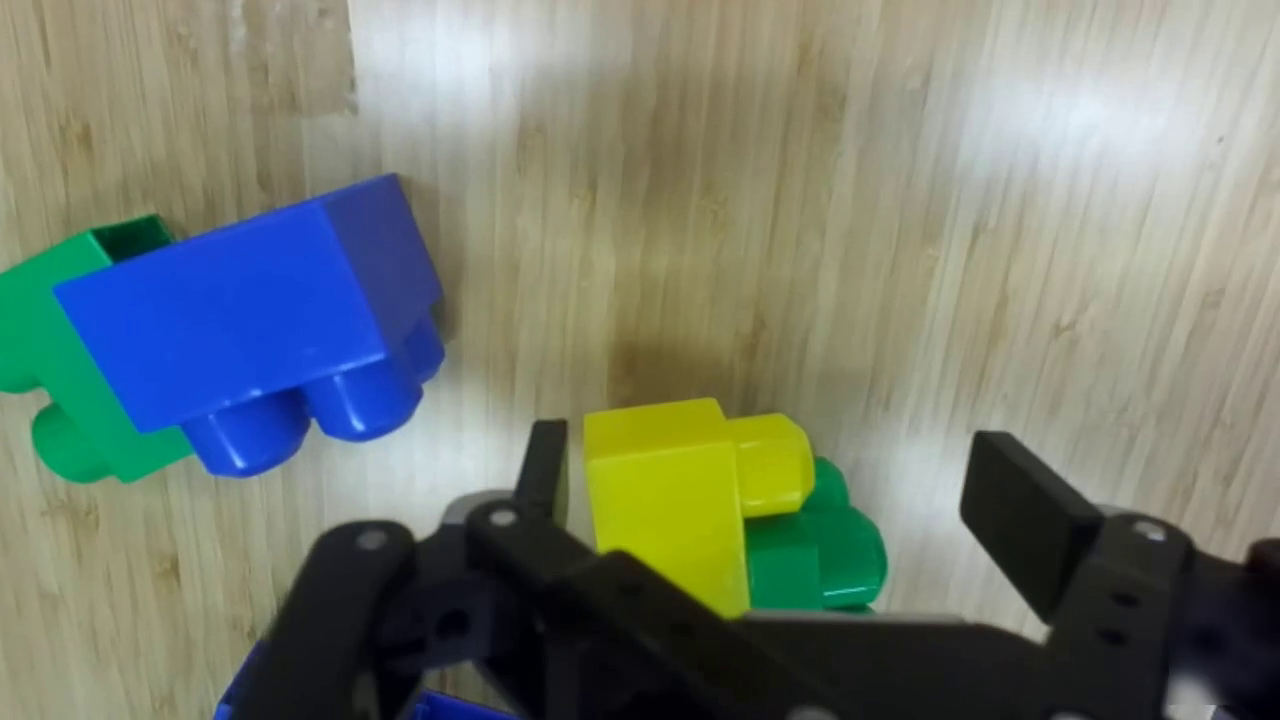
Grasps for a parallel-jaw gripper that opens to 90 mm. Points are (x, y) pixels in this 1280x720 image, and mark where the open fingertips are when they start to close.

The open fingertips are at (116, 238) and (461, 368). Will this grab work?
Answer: Yes

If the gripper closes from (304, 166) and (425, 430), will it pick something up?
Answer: Yes

